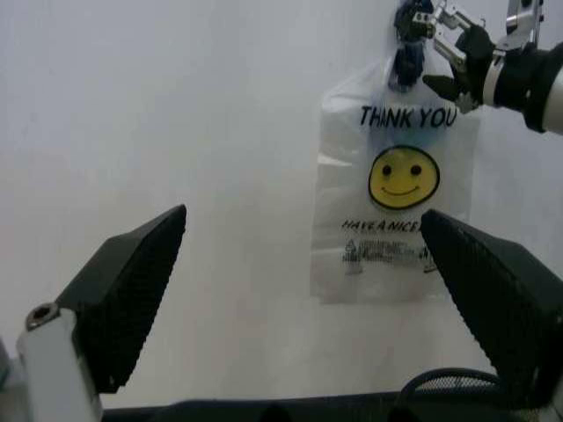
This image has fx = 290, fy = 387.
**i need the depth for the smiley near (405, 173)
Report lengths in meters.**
0.488

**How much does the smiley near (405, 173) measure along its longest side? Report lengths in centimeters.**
12.6

